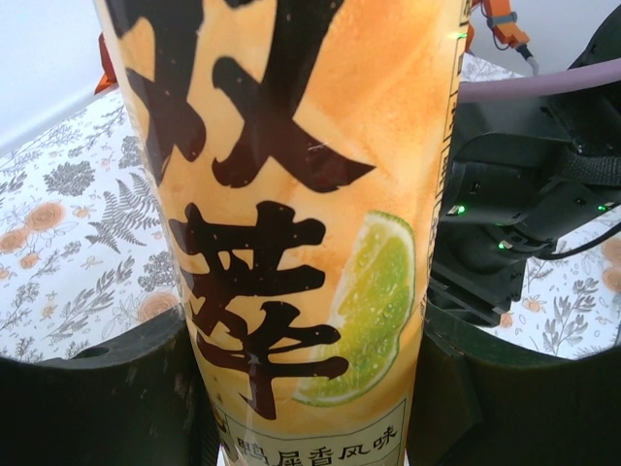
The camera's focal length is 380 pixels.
Which of the spot at (561, 265) and the spot at (549, 99) is at the front, depth-wise? Tell me briefly. Answer: The spot at (549, 99), by the look of it.
From where this photo was taken, how far away is the spot at (285, 79)? Roughly is fine. Answer in a sentence. Answer: I'd estimate 5cm.
If you measured from the camera, would the spot at (603, 301) or the spot at (171, 451) be closer? Answer in a sentence. Answer: The spot at (171, 451) is closest.
I'm wondering how far the spot at (80, 30) is from the spot at (88, 111). Roughly is fine. Tell me briefly. Answer: Around 11cm, point to point.
Using depth, how far is the spot at (285, 79) from the spot at (549, 99)? Roughly is fine. Tell me briefly. Answer: Looks like 19cm.
depth from camera for the spot at (80, 30)
Roughly is fine. Answer in a sentence. Answer: It's about 53cm away.
What distance separates the spot at (88, 111) from the camera? Roughly is fine. Tell me briefly. Answer: Close to 54cm.
